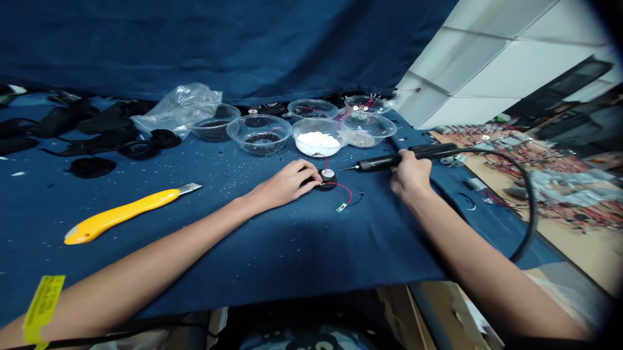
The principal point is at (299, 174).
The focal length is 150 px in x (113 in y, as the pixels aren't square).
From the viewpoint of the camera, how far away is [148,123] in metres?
0.402

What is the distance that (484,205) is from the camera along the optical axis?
0.322 meters

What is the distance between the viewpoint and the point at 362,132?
444 mm

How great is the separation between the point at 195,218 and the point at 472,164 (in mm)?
660

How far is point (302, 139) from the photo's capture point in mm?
392

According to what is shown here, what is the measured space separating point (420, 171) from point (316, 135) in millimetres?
253

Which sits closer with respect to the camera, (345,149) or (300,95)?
(345,149)

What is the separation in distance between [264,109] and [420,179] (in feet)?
1.485

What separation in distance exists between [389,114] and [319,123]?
12.28 inches

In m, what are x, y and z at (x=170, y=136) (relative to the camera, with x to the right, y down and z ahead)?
(-0.303, -0.120, 0.361)

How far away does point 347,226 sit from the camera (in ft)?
0.886

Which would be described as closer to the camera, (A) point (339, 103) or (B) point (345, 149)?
(B) point (345, 149)

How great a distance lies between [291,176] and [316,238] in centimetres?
14.1

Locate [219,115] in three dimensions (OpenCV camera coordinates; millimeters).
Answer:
(-226, -222, 434)

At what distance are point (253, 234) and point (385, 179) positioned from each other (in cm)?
30.2

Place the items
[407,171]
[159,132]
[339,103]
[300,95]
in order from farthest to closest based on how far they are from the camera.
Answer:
[339,103] > [300,95] > [159,132] > [407,171]

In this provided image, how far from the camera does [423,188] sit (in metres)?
0.234

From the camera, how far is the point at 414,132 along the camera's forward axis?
0.492 meters

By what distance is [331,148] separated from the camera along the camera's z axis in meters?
0.380

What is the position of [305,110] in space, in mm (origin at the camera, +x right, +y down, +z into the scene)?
(20, -282, 509)

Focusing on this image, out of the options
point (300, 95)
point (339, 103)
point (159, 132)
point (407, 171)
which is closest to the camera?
point (407, 171)

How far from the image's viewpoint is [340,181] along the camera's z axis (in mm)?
335
